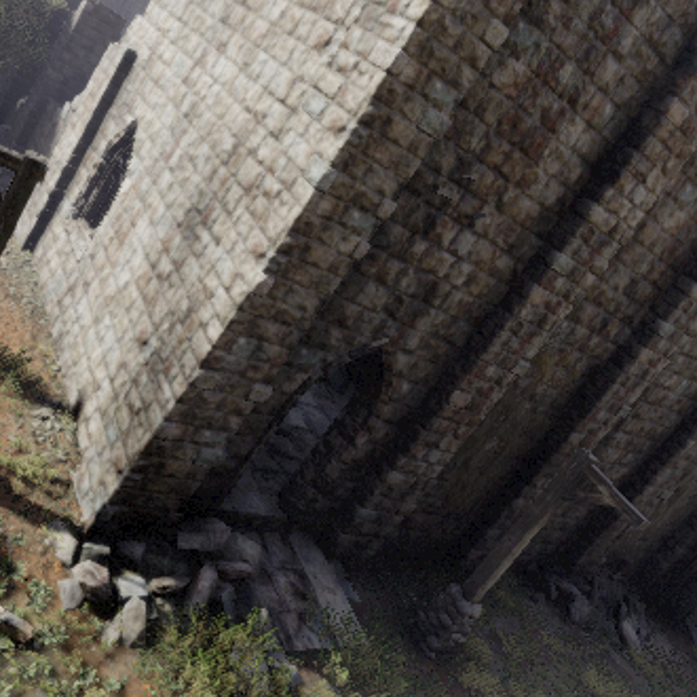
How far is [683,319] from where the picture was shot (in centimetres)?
1484

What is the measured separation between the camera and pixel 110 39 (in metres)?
19.3

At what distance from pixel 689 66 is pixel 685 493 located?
48.8 feet

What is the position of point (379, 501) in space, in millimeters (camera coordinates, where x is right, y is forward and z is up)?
(524, 13573, -2817)

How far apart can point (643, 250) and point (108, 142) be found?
38.8 ft

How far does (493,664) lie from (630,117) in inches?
426

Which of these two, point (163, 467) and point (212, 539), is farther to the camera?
point (212, 539)

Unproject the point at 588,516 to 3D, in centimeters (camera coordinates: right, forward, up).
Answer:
(635, 1968, -433)

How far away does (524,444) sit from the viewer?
51.5 ft

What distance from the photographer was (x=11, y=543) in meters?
9.49

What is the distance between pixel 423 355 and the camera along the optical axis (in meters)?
12.2

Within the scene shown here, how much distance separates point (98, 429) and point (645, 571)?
1903cm

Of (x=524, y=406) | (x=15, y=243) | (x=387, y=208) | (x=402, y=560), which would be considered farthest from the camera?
(x=15, y=243)

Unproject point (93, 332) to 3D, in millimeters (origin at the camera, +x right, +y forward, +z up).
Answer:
(-5007, 12949, 350)

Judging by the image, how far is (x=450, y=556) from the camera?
16250mm

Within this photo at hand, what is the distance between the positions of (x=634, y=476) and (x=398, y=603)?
8.49 metres

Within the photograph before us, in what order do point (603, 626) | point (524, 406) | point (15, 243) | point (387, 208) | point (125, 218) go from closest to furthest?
point (387, 208), point (125, 218), point (524, 406), point (15, 243), point (603, 626)

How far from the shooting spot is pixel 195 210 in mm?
11268

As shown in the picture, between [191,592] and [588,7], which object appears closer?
[588,7]

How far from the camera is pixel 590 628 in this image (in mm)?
19487

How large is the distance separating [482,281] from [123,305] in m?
6.51

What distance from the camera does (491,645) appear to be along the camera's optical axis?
1544 cm

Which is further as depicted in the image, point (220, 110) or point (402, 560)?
point (402, 560)
